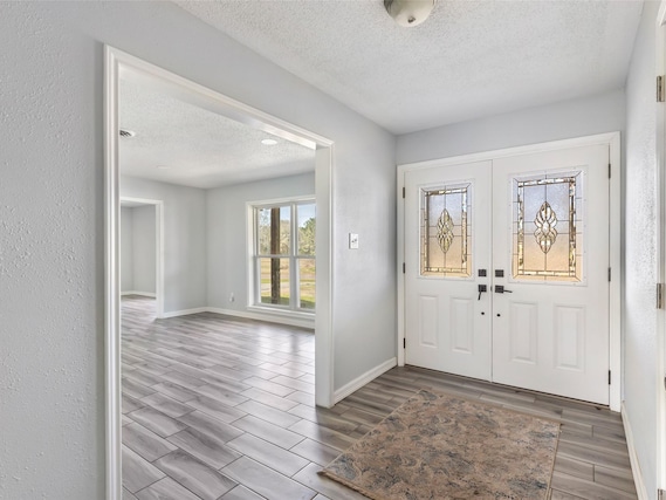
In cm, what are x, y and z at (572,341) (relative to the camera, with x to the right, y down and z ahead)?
(201, 77, 317)

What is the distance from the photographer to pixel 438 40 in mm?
2216

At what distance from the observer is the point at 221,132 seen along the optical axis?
153 inches

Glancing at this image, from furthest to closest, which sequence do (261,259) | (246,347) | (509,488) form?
(261,259) > (246,347) > (509,488)

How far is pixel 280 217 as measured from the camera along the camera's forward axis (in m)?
6.66

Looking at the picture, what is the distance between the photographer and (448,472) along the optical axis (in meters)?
2.11

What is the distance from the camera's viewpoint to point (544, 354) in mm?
3283

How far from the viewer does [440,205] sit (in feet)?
12.3

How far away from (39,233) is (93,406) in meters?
0.75

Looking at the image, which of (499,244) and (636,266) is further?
(499,244)

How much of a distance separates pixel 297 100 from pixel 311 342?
336 centimetres

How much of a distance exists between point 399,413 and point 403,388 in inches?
21.5

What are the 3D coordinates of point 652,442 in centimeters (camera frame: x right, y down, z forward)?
(141, 85, 169)

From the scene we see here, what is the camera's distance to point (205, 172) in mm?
5816

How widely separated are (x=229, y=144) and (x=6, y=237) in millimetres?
3273

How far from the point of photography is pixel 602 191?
3.02m

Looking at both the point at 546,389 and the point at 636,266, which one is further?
the point at 546,389

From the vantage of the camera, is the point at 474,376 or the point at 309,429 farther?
the point at 474,376

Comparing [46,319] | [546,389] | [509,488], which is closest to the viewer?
[46,319]

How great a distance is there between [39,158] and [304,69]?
1760 mm

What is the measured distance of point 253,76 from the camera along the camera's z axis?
229cm

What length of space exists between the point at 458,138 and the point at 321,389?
2.67 metres

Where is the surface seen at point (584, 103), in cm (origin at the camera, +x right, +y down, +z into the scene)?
(205, -120, 309)
